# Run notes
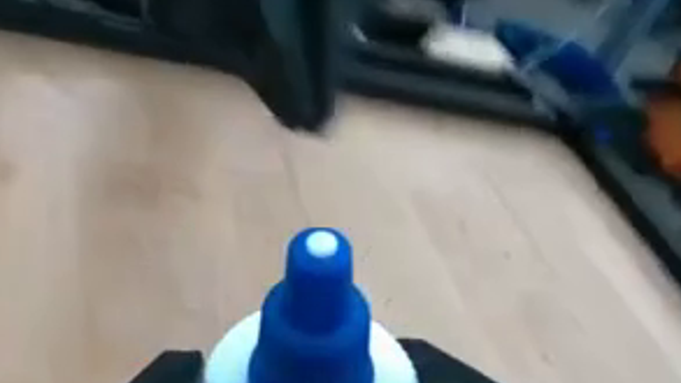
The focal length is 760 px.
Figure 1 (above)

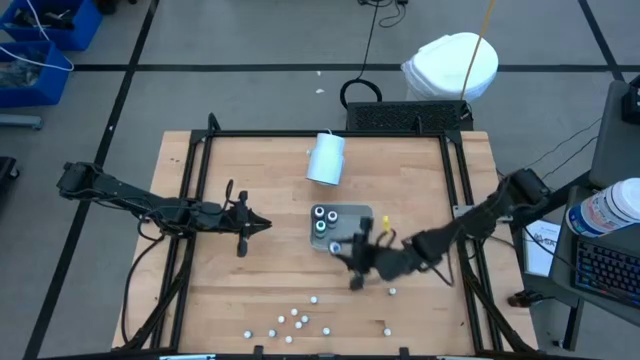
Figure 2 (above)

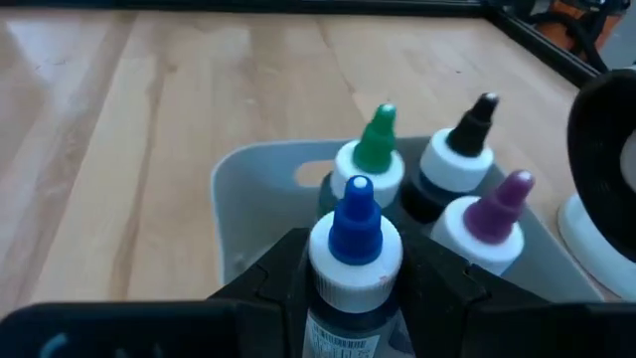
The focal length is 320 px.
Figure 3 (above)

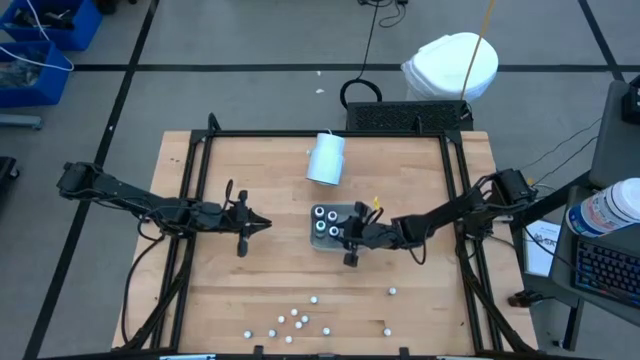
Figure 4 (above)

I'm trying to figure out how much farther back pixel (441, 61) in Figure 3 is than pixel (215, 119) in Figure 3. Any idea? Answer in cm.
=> Around 13.1 centimetres, I think.
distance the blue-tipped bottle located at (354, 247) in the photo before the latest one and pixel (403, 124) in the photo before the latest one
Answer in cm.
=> They're about 25.5 centimetres apart.
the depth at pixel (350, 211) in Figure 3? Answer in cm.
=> 8.1 centimetres or so.
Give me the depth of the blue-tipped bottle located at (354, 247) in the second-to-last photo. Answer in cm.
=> Somewhere near 8.2 centimetres.
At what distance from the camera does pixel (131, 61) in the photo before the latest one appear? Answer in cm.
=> 33.9 centimetres, roughly.
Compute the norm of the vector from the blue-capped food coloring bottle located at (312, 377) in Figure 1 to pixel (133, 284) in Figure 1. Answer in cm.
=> Estimated: 31.1 centimetres.
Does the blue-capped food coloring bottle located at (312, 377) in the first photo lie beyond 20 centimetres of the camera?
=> no
